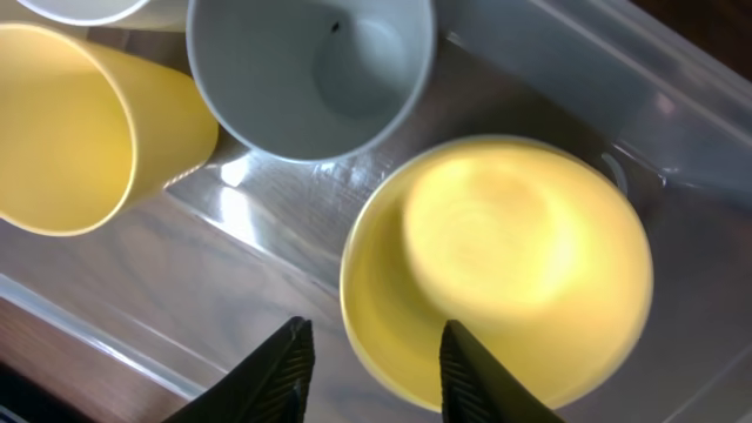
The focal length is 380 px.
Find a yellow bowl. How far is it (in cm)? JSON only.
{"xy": [497, 241], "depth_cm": 19.6}
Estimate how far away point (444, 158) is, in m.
0.160
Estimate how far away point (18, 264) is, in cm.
26.6
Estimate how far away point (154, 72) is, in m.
0.160
